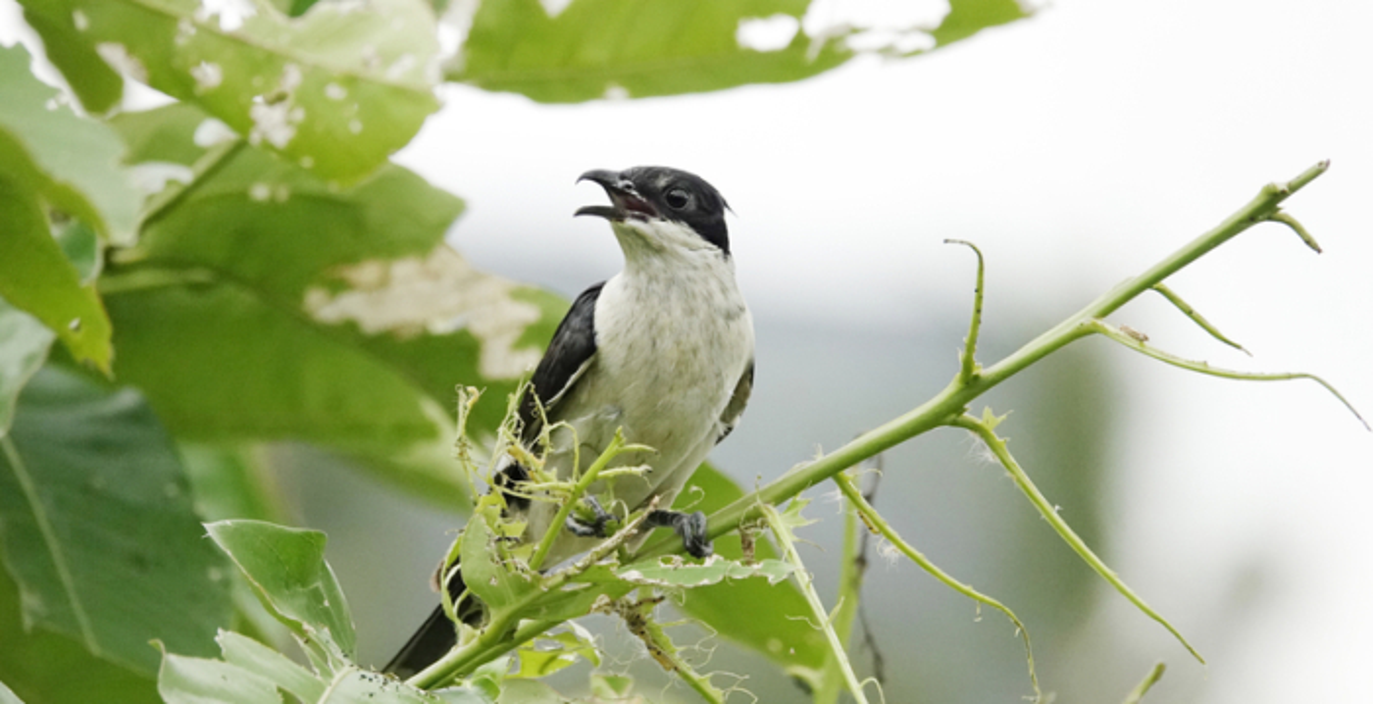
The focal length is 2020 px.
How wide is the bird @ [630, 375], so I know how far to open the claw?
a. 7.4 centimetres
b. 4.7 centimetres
a

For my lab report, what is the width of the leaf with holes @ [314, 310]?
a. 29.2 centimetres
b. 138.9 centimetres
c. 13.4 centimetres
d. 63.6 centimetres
c

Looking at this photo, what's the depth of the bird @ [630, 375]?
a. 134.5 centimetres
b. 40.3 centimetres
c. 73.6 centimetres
c

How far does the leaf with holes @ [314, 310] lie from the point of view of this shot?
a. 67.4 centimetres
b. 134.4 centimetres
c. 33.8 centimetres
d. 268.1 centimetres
a

